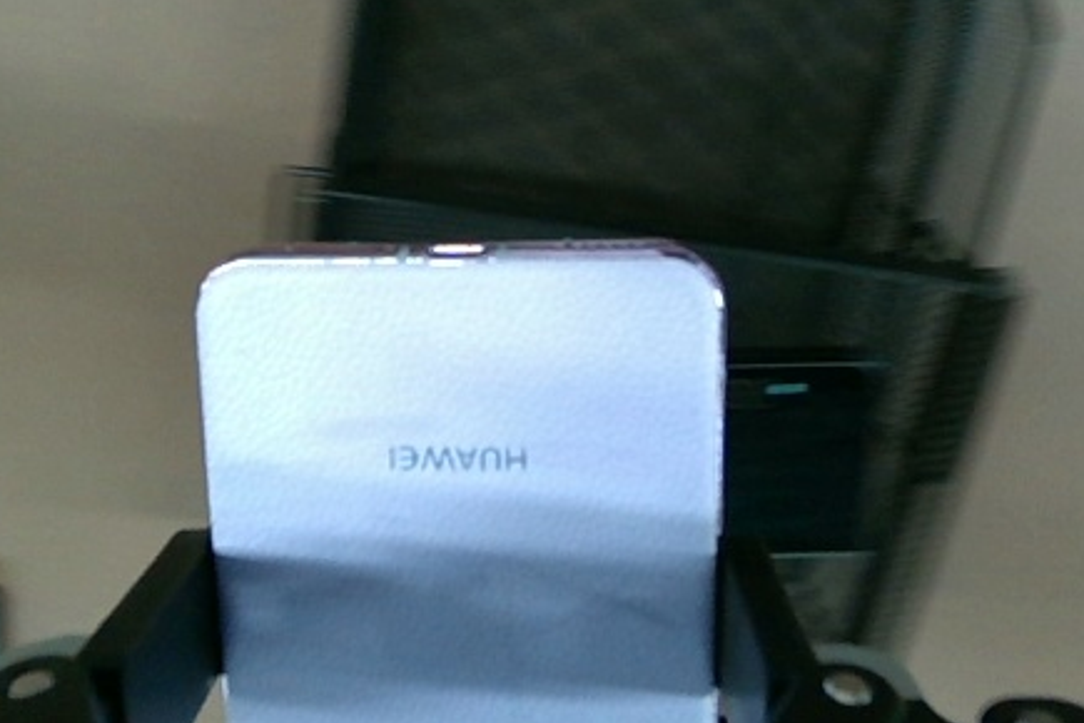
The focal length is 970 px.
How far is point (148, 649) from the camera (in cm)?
12.2
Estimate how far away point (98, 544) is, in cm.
52.1
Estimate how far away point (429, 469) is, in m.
0.139
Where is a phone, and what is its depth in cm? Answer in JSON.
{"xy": [467, 435], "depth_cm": 13.8}
